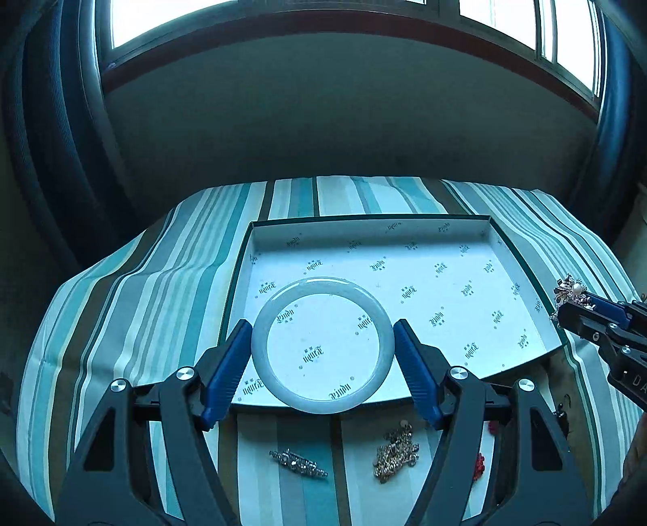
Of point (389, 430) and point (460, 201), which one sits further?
point (460, 201)

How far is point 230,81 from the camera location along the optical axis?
48.3 centimetres

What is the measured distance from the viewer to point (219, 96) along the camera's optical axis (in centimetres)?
50.8

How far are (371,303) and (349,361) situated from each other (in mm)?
102

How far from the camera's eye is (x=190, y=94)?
483 millimetres

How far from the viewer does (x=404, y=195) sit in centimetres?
40.4

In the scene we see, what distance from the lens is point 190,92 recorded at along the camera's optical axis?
18.95 inches

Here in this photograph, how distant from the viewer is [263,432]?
0.520ft

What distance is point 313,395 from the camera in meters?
0.180

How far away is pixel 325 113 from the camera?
1.894 ft

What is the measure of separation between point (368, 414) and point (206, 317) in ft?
0.607

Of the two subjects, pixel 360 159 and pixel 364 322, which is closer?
pixel 364 322

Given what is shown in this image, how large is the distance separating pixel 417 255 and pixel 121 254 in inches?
20.46

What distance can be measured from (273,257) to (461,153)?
2.367 ft

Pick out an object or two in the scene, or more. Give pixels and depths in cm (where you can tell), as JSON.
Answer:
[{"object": "brooch", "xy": [569, 293]}, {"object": "rhinestone clip", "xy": [299, 463], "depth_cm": 13.5}, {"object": "shallow white box", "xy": [444, 243], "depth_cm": 30.7}, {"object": "pale jade bangle", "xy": [259, 347]}, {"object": "striped teal cloth", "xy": [121, 307], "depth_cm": 24.1}]

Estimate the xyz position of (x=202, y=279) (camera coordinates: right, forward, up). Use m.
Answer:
(-0.145, 0.274, -0.021)

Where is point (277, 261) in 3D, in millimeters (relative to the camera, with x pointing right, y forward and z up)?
(-54, 291, 0)

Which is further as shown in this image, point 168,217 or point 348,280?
point 168,217
